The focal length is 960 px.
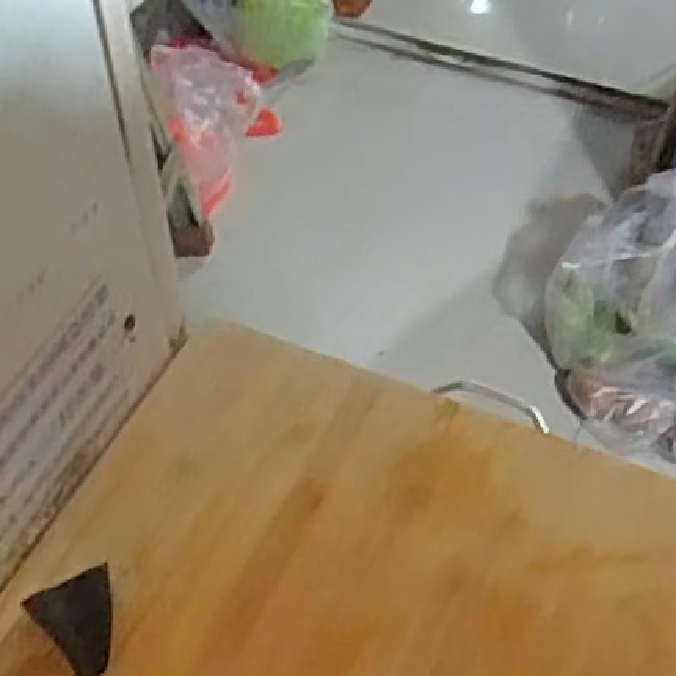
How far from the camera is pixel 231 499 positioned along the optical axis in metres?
0.539

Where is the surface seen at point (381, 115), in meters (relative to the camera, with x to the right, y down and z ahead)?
(0.087, -0.437, 1.914)

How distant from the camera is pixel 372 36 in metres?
1.977

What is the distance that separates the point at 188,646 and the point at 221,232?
1265 millimetres

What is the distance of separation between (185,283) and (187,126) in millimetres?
276

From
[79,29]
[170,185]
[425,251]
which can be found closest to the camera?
[79,29]

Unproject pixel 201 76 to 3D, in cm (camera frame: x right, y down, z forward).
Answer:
(-22.9, -44.0, 165.5)

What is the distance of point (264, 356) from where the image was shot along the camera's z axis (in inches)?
23.66

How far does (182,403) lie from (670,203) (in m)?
0.977

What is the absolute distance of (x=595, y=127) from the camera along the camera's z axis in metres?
1.878

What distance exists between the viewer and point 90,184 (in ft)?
1.547

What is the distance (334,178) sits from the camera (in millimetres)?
1854

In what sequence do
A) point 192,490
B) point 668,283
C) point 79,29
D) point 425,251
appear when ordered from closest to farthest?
1. point 79,29
2. point 192,490
3. point 668,283
4. point 425,251

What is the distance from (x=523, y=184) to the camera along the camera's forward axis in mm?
1867

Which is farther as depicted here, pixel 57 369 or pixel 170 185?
pixel 170 185

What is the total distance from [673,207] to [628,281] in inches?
4.93

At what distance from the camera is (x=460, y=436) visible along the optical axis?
0.561m

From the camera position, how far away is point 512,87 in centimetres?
189.7

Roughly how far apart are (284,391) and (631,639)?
24.3 cm

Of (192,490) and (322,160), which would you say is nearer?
(192,490)

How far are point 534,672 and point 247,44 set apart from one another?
62.82 inches

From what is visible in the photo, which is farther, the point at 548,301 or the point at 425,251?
the point at 425,251

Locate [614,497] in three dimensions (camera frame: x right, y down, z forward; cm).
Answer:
(15.5, 9.0, 52.9)
